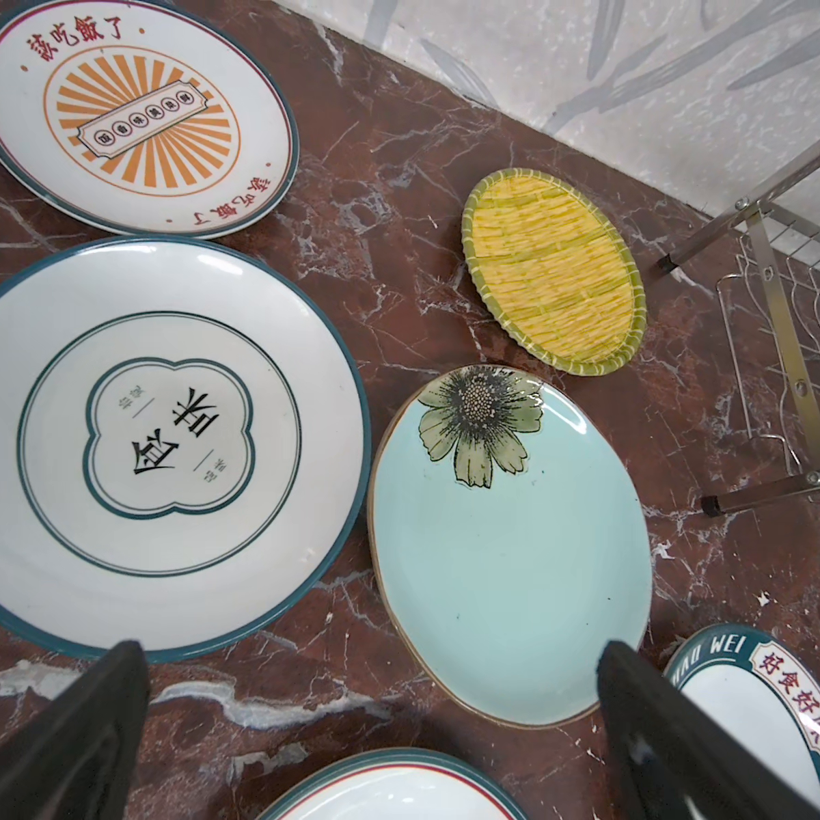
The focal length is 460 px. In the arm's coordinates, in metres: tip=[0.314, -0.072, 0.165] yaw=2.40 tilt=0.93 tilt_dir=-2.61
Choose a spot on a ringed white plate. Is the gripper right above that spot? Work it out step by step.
Ringed white plate: pixel (141, 442)
Going straight down, the gripper lands at: (256, 642)
Gap right in the picture ≈ -0.068 m
Gap up in the picture ≈ 0.087 m
Picture right, in the arm's axes = (cos(yaw), sin(yaw)) = (cos(2.40), sin(2.40)) = (-0.737, 0.675)
Picture up, in the arm's axes = (-sin(yaw), cos(yaw)) = (-0.675, -0.737)
Move = gap right × picture right + gap up × picture up = -0.068 × (-0.737, 0.675) + 0.087 × (-0.675, -0.737) = (-0.009, -0.110) m
New position = tip + move = (0.314, -0.072) + (-0.009, -0.110) = (0.305, -0.182) m
Length of the move = √((-0.009)² + (-0.110)²) = 0.110 m
Lined up (within 0.02 m)? 0.110 ≥ 0.02, so no
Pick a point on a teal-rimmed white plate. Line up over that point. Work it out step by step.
Teal-rimmed white plate: pixel (732, 667)
Going straight down, the gripper lands at: (256, 642)
Gap right in the picture ≈ 0.327 m
Gap up in the picture ≈ -0.021 m
Picture right, in the arm's axes = (cos(yaw), sin(yaw)) = (cos(2.40), sin(2.40)) = (-0.737, 0.675)
Picture up, in the arm's axes = (-sin(yaw), cos(yaw)) = (-0.675, -0.737)
Move = gap right × picture right + gap up × picture up = 0.327 × (-0.737, 0.675) + (-0.021) × (-0.675, -0.737) = (-0.227, 0.236) m
New position = tip + move = (0.314, -0.072) + (-0.227, 0.236) = (0.087, 0.164) m
Length of the move = √((-0.227)² + 0.236²) = 0.327 m
Already lined up (within 0.02 m)? 0.327 ≥ 0.02, so no
